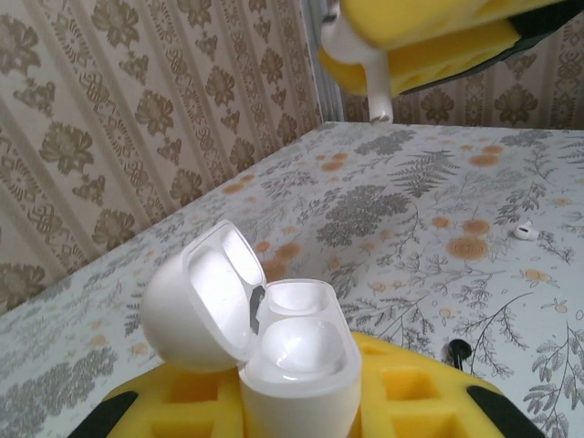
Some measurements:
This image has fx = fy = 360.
Question: Give me the range from the camera to the spot at (400,325). Answer in millimeters. Just the number.
Answer: 310

Question: What's the depth of the spot at (387,370) in this frame? Answer in millimeters. Just the number.
Answer: 67

Question: What's farther from the viewpoint: the white charging case near (293,359) or the spot at (10,264)?
Answer: spot at (10,264)

